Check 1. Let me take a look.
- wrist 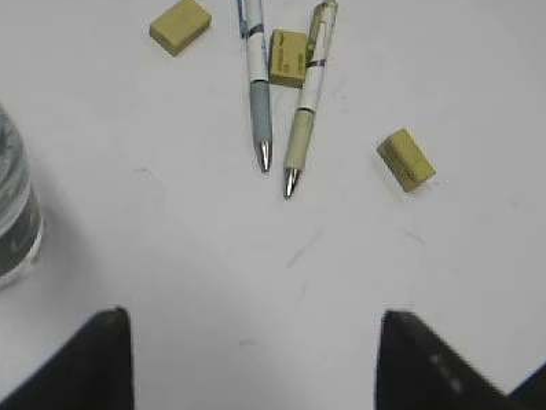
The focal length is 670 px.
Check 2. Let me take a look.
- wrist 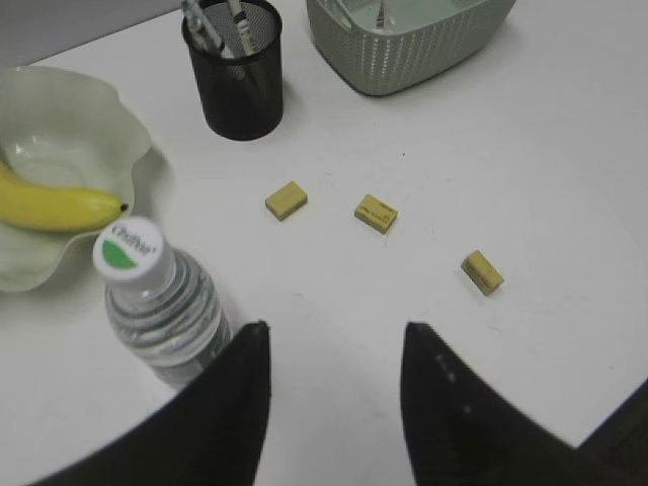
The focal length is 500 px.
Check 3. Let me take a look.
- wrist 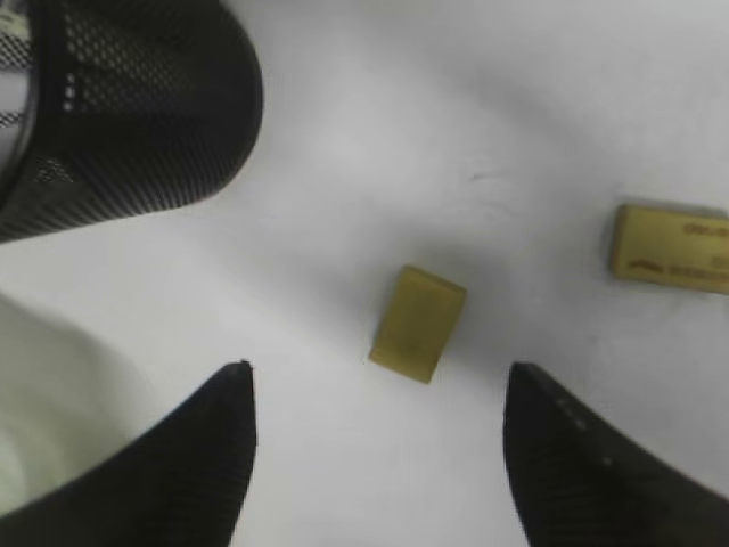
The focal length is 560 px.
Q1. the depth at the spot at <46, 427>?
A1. About 220 mm

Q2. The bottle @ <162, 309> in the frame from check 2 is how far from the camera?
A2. About 247 mm

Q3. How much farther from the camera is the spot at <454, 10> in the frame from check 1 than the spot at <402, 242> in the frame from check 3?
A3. 270 mm

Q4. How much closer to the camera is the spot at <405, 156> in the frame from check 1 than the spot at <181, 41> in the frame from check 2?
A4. 149 mm

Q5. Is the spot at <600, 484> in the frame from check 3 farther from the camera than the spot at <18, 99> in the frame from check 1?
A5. No

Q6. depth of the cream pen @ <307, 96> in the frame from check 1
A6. About 397 mm

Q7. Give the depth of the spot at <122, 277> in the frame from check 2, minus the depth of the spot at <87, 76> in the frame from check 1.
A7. -156 mm

